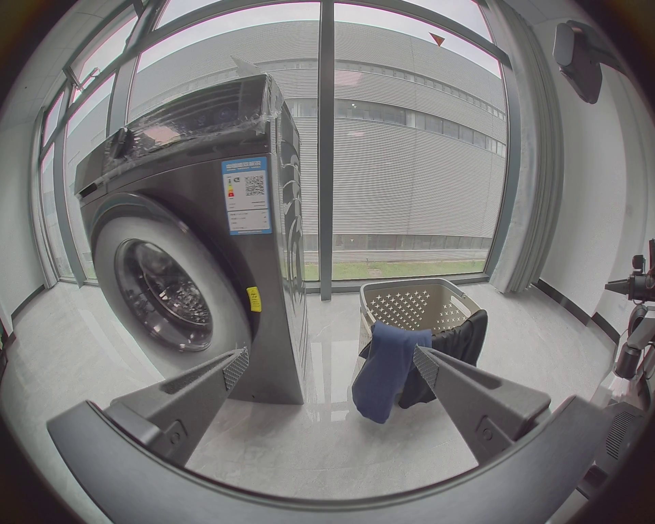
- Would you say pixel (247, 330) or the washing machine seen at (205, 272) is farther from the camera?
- Pixel (247, 330) is further.
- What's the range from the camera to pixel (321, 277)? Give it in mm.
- Somewhere near 1021 mm.
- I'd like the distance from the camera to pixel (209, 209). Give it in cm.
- The camera is 23 cm from pixel (209, 209).
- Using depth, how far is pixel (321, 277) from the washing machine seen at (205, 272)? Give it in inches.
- 32 in
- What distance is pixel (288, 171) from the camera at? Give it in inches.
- Somewhere near 13 in.
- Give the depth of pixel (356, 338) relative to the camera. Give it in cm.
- It's 81 cm away.
